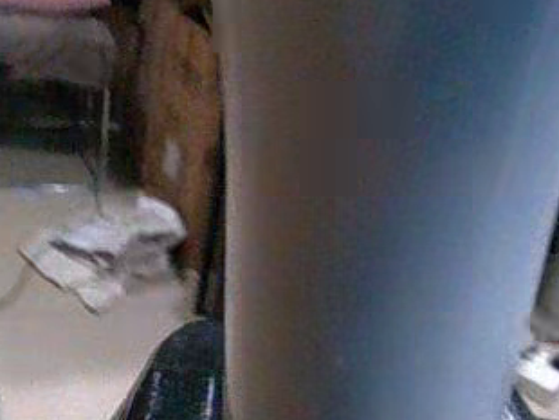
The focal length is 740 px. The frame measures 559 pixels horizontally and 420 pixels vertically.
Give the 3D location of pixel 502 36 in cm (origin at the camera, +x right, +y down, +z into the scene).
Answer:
(1.5, -1.1, 5.1)

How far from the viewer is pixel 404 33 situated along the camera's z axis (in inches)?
1.98

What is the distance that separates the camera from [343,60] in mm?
52

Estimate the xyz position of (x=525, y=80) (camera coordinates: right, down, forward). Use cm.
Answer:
(1.7, -0.9, 5.2)

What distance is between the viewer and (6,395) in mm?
1070

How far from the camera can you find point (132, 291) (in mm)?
1384

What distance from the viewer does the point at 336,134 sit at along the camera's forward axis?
53 mm

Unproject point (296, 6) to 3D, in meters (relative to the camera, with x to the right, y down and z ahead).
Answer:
(0.001, -0.014, 0.053)

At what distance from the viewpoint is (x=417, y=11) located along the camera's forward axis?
50 mm

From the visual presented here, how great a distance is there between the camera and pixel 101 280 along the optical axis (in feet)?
4.52

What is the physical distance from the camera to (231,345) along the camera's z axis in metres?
0.06

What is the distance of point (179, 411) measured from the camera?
0.06 metres
